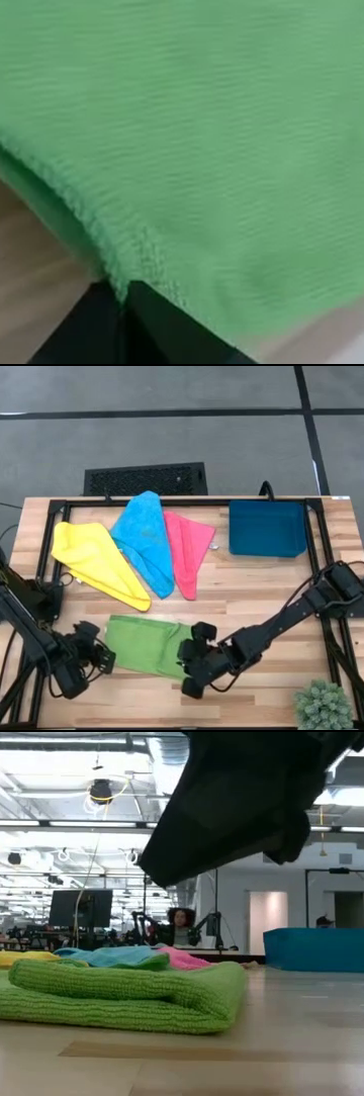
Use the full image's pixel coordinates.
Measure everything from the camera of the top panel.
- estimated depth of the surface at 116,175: 0.148 m.
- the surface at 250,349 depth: 0.180 m.
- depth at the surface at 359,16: 0.206 m.
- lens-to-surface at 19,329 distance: 0.138 m.
